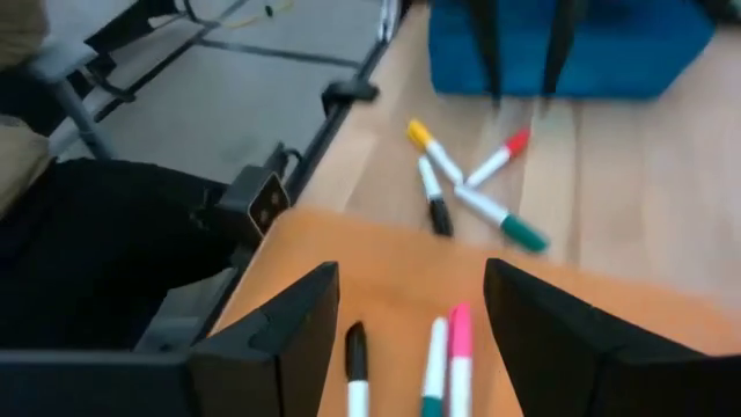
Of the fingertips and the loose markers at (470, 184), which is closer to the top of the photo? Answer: the loose markers at (470, 184)
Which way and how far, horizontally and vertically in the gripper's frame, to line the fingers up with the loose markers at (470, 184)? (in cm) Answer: 7.4 cm to the right, 3.8 cm down
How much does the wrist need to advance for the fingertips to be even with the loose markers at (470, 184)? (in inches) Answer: 8.5 in
